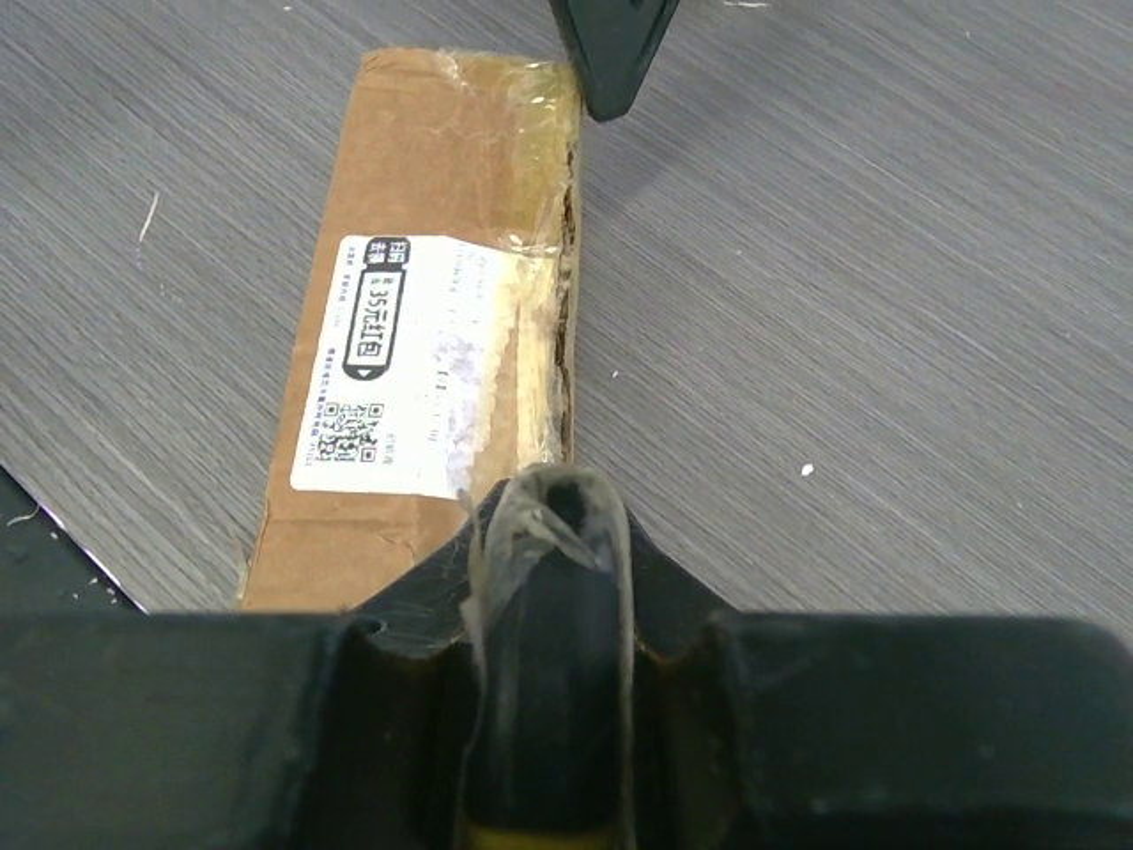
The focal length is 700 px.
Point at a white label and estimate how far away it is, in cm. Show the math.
Pixel: (392, 415)
Opposite edges: (317, 355), (481, 381)
Apparent size = √((481 - 317)² + (381 - 355)²) = 166 px
Actual size ≈ 4.5 cm
Distance = focal length · actual size / apparent size = 700 · 4.5 / 166 = 19.0 cm
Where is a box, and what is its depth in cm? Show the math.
Pixel: (431, 388)
Opposite edges: (301, 315), (571, 373)
Apparent size = √((571 - 301)² + (373 - 315)²) = 276 px
Actual size ≈ 7.6 cm
Distance = focal length · actual size / apparent size = 700 · 7.6 / 276 = 19.3 cm
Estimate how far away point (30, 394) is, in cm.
25.2
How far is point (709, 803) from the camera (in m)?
0.041
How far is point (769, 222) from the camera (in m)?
0.296
